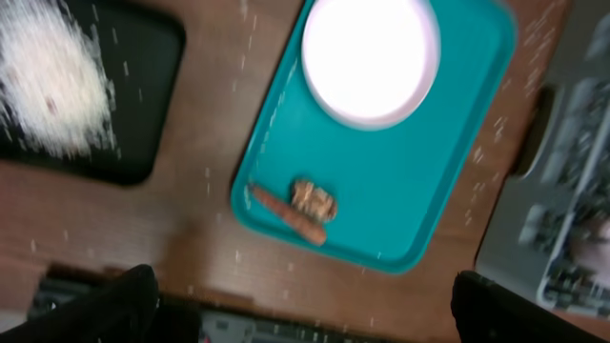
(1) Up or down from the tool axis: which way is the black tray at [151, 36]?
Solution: up
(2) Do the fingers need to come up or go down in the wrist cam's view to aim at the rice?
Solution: up
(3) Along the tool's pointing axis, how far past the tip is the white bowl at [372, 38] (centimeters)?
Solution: 36.0
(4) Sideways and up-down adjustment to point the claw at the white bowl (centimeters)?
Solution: 8.4 right; 5.2 up
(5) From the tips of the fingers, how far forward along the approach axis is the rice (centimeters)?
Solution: 25.1
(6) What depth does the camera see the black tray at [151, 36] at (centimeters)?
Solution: 33.3
